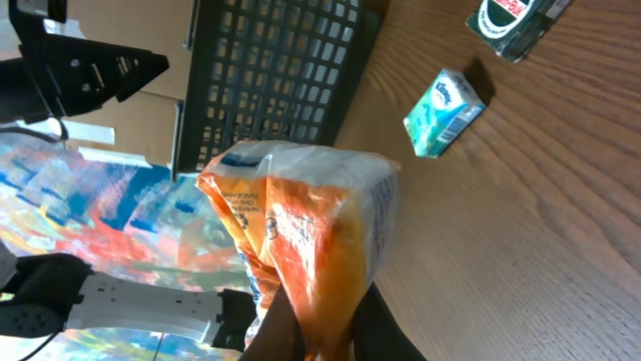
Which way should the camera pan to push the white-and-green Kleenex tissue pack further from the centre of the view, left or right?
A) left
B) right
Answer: A
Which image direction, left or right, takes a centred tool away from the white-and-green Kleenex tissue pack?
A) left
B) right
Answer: A
